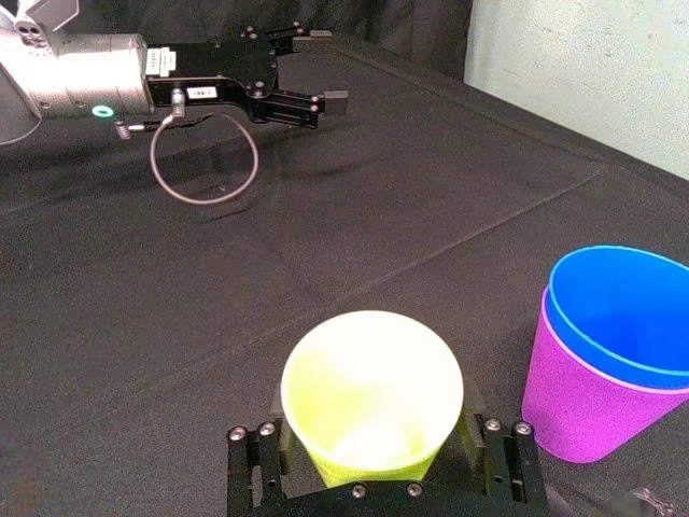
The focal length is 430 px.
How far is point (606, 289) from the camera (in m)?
0.193
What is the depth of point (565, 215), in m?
0.346
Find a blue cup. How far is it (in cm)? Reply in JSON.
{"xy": [618, 298], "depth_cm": 19.3}
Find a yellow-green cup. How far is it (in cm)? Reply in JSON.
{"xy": [371, 390], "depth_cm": 18.2}
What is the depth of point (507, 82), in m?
0.839
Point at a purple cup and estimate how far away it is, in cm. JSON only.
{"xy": [582, 411], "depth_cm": 16.9}
